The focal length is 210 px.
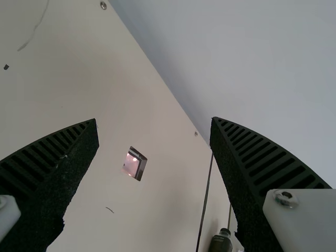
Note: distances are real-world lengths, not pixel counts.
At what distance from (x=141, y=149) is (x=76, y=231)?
0.593 ft

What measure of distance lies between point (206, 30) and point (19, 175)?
1.312 ft

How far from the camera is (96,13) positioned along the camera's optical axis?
13.12 inches

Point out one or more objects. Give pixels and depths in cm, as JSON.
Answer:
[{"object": "bottle", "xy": [221, 242], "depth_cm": 63.0}]

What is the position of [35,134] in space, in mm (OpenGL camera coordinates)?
(-166, -15, -256)

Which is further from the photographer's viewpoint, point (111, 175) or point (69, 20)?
point (111, 175)

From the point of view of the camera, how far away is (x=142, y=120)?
42.3cm

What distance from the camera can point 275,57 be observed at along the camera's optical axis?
415 millimetres

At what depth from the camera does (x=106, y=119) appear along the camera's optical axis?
348mm

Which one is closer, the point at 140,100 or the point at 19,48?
the point at 19,48

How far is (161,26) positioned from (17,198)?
1.327 ft

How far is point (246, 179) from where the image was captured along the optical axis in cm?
8.2

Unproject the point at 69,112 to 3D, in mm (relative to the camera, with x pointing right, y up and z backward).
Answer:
(-141, 14, -293)

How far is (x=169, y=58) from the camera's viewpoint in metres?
0.472

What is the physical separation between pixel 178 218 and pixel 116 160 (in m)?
0.269

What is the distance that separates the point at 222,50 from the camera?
0.428 m

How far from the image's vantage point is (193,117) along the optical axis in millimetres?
636

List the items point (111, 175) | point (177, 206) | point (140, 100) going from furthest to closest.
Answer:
point (177, 206)
point (140, 100)
point (111, 175)
